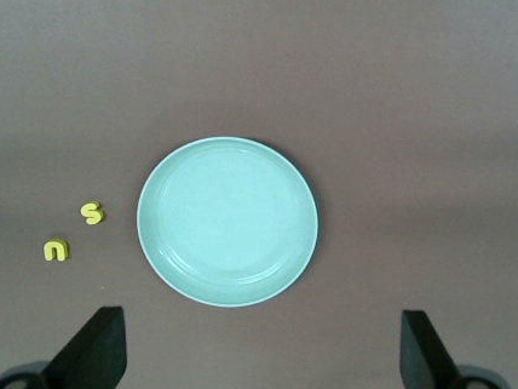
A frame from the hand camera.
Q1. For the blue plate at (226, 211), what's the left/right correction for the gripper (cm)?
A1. left by 6.7

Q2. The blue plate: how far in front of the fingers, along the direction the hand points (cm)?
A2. 36.5

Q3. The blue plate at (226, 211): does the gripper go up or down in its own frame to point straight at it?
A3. down

